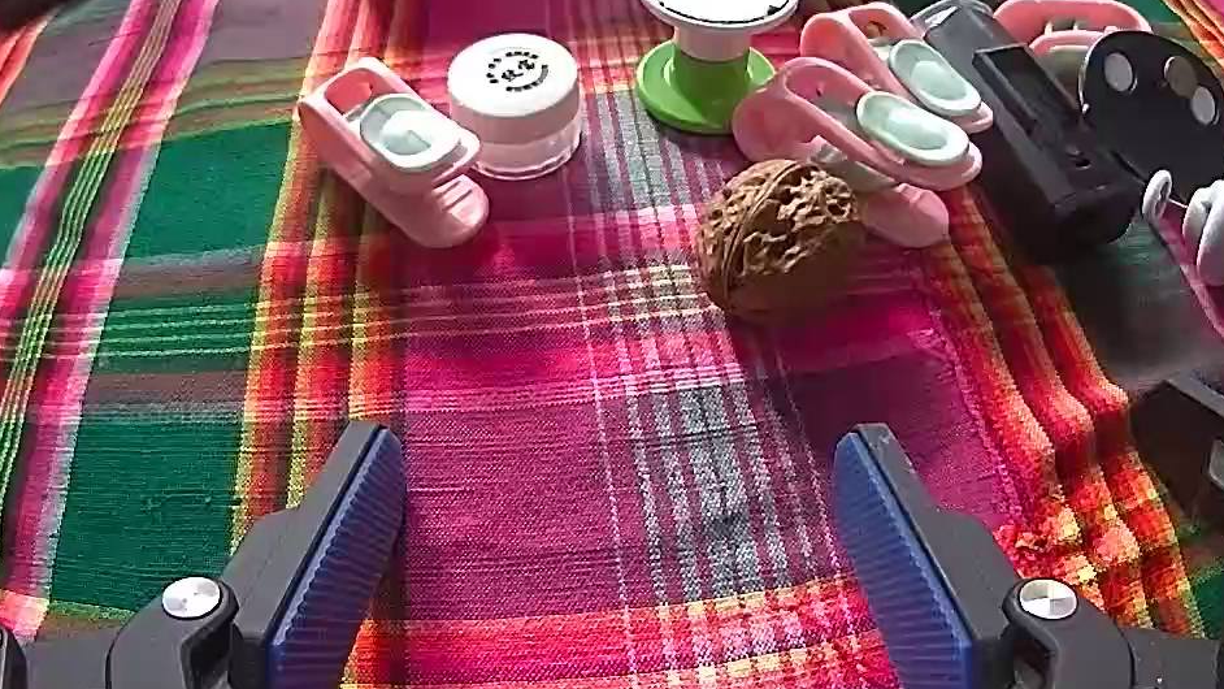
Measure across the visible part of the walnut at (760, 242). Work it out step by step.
True span ≈ 2.8 cm
Edge pixels: (700, 256), (861, 221)
Span in pixels = √((861 - 700)² + (256 - 221)²) = 165 px
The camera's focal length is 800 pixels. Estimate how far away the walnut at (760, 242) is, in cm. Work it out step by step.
Depth = focal length × true span / span in pixels = 800 × 2.8 / 165 = 13.6 cm
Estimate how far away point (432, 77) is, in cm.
18.8
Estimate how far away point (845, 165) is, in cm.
15.0
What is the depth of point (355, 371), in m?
0.135
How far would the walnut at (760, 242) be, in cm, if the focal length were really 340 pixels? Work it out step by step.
Depth = focal length × true span / span in pixels = 340 × 2.8 / 165 = 5.8 cm
